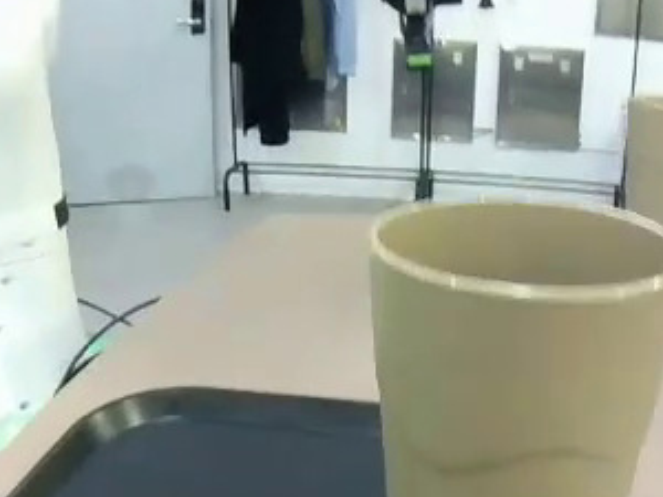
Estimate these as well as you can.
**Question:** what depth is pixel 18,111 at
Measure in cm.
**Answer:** 61.3 centimeters

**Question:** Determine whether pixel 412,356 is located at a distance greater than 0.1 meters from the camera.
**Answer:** Yes

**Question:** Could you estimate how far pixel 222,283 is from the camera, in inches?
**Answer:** 24.8 inches

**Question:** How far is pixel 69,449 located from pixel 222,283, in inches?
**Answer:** 10.4 inches

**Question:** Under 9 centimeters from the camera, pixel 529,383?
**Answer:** No

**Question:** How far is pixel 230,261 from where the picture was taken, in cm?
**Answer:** 68.5 centimeters

